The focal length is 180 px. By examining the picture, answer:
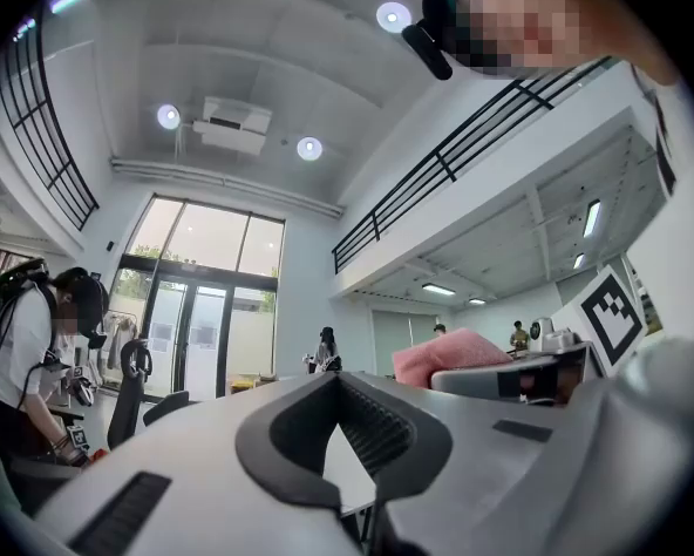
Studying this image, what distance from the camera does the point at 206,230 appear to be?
3.40 meters

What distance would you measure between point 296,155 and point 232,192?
1930 millimetres

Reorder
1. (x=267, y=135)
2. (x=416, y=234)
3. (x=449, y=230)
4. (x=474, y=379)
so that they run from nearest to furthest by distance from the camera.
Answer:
(x=474, y=379) → (x=449, y=230) → (x=416, y=234) → (x=267, y=135)

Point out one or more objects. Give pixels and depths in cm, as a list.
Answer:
- cloth [449, 353]: 13.9 cm

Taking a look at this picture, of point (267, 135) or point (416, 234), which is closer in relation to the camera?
point (416, 234)

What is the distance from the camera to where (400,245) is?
8.331 feet

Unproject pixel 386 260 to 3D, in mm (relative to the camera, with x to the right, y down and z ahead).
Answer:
(614, -268, 2747)

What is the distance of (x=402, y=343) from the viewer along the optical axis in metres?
4.87

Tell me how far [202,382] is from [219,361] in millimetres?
527

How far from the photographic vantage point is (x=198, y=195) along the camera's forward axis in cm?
326.8

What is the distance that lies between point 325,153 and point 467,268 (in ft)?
14.72

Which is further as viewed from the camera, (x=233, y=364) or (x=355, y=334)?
(x=355, y=334)

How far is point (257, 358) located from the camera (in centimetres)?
306.3

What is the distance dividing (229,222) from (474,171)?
4.85 m

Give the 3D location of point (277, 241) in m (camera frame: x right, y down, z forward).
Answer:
(-1.787, -0.968, 4.329)

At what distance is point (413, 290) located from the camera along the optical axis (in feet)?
15.09

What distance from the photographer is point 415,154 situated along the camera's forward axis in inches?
111.67

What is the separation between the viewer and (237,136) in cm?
283.6
